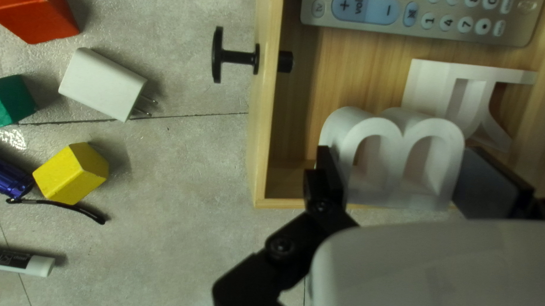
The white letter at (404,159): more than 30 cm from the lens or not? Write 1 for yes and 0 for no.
0
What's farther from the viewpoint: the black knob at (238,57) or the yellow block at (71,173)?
yellow block
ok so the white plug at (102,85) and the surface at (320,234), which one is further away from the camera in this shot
white plug at (102,85)
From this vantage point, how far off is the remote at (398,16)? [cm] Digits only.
18.2
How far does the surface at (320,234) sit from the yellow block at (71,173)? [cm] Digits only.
22.9
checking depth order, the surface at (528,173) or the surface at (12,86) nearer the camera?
surface at (528,173)
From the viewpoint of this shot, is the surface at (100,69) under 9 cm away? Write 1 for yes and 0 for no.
0
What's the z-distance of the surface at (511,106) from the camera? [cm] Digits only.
20.6
